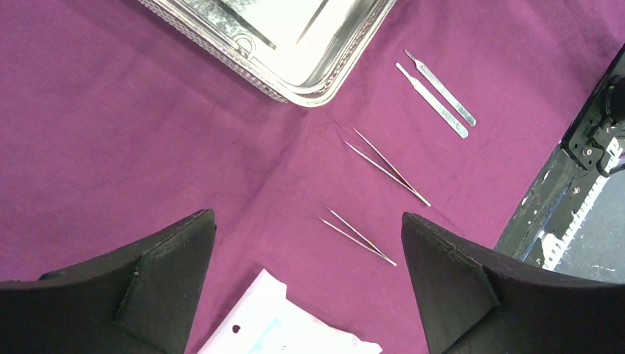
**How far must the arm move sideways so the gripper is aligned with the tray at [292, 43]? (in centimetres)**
left: 1.6

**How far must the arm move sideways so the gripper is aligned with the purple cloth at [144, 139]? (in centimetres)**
left: 13.9

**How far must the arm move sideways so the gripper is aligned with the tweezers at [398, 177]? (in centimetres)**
right: 9.7

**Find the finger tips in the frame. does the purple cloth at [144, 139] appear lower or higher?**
higher

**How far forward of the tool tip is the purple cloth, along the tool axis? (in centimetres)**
11.4

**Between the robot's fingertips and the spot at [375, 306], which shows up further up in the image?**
the robot's fingertips

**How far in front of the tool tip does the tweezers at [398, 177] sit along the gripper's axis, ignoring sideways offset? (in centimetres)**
14.4

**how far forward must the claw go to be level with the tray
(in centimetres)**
19.8

